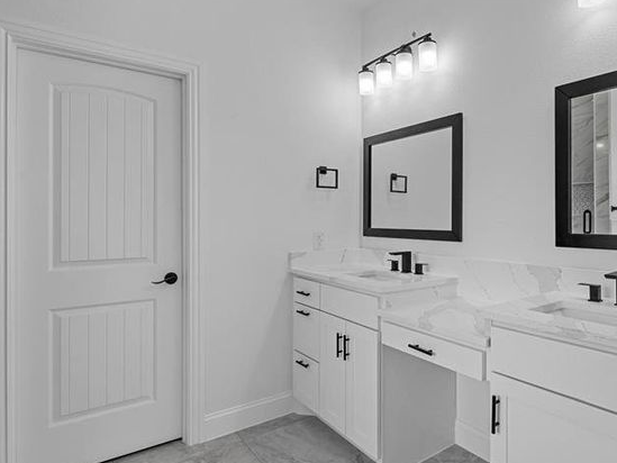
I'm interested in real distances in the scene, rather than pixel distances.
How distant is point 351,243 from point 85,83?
5.69 feet

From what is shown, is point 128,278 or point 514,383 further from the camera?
point 128,278

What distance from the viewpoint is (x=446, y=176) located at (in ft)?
7.68

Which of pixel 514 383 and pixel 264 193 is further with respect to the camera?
pixel 264 193

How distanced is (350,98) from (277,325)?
1589 mm

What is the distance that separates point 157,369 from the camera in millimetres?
2526

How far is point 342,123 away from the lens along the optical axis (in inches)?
116

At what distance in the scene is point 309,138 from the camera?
112 inches

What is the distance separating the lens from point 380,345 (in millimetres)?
1996

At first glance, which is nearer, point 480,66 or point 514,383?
point 514,383

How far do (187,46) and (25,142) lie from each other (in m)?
0.90

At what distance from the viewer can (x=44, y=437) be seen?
2.28 meters

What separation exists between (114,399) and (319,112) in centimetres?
200

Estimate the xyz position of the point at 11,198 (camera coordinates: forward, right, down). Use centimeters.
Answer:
(212, -125, -15)

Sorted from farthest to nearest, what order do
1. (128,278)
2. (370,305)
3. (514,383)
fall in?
(128,278) → (370,305) → (514,383)

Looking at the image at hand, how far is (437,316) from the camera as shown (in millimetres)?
1822

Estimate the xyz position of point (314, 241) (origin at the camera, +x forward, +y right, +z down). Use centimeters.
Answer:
(287, 6, 6)

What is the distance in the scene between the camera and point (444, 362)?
1660 millimetres

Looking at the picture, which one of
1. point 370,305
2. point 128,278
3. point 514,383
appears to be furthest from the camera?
point 128,278

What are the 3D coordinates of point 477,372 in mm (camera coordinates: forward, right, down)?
(1524, 626, 519)

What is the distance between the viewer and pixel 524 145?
6.25ft

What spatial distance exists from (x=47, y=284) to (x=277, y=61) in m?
1.72

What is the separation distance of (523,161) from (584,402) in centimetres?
115
